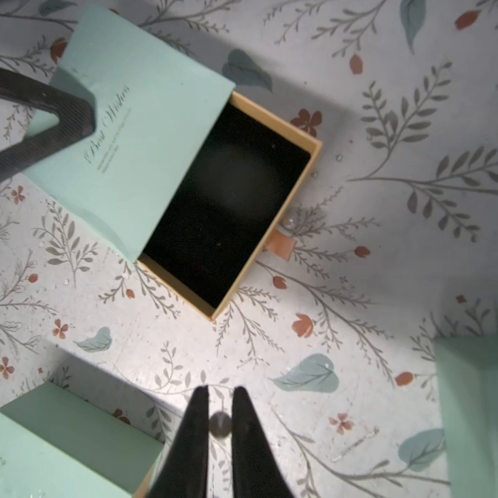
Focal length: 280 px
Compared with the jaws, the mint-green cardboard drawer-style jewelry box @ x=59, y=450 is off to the left.
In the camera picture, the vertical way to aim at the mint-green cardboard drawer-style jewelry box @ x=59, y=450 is down.
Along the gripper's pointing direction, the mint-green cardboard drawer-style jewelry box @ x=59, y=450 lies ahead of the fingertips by 0.021 m.
